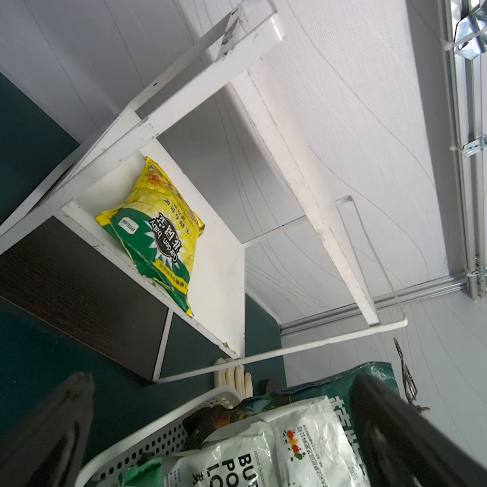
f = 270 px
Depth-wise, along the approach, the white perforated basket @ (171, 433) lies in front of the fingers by 0.185m.
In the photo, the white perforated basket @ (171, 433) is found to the left of the gripper.
